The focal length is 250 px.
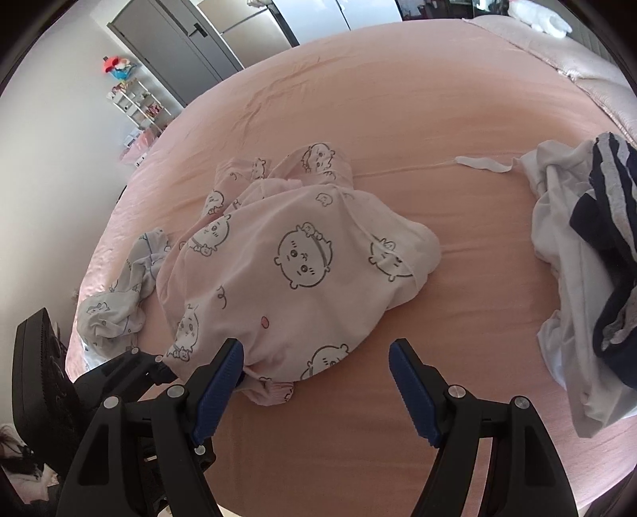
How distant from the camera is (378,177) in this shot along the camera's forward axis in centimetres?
22.0

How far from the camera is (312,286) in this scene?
149 mm

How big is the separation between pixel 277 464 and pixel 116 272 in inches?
19.96

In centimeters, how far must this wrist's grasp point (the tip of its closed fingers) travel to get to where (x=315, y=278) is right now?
4.2

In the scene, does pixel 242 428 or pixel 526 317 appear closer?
pixel 526 317

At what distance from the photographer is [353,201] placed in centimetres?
16.7

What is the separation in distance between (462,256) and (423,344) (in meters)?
0.071

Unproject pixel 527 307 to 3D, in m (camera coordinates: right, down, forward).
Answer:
(0.144, 0.019, 0.124)

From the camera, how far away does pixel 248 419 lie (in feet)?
0.567

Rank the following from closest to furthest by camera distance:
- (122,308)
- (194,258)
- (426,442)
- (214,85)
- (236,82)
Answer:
(426,442)
(194,258)
(122,308)
(236,82)
(214,85)

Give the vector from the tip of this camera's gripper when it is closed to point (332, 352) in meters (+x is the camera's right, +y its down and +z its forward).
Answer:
(0.008, 0.009, 0.019)

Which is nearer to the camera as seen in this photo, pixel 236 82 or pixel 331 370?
pixel 331 370

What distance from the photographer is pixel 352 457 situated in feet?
0.436

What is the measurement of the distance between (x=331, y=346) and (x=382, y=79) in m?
0.430

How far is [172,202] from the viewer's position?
0.391 m

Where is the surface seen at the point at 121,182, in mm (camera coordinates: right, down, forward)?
(-1814, -890, 1630)

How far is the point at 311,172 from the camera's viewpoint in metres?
0.223

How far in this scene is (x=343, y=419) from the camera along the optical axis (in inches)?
5.81

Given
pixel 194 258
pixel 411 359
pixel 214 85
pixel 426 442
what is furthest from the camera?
pixel 214 85

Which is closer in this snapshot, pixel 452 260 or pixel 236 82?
pixel 452 260

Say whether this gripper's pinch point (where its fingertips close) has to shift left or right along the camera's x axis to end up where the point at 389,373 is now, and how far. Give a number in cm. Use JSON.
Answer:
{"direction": "right", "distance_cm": 4.6}

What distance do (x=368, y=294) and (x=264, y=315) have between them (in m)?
0.065

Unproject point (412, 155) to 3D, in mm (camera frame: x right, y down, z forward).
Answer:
(96, -124, 215)

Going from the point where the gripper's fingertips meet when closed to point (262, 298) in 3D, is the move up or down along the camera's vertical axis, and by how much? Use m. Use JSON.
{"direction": "up", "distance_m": 0.025}

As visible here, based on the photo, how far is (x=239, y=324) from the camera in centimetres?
13.9

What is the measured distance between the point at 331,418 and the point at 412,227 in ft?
0.469

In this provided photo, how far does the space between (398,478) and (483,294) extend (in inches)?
5.35
